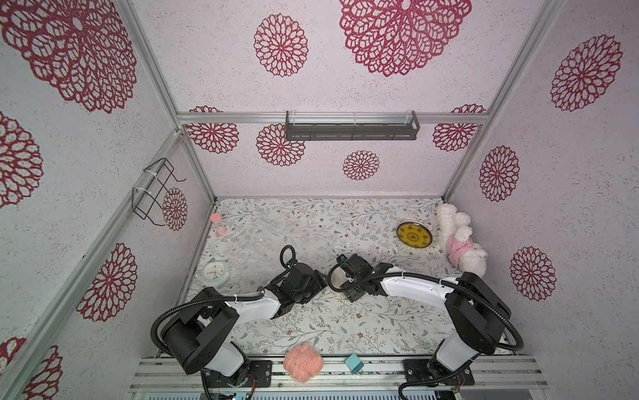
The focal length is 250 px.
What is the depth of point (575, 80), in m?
0.652
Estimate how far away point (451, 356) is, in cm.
60.1
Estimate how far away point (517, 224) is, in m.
0.852
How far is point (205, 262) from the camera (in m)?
1.005
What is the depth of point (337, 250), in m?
1.047
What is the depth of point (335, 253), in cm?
103.3
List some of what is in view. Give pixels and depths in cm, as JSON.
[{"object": "aluminium front rail frame", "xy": [156, 373], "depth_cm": 77.1}, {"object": "small pink cup", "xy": [221, 230], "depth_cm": 108.3}, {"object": "pink fluffy ball", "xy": [303, 362], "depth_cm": 72.3}, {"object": "white round clock", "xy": [216, 272], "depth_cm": 94.5}, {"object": "teal small cube", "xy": [354, 363], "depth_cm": 76.0}, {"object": "white plush poodle pink shirt", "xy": [456, 232], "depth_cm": 93.8}]
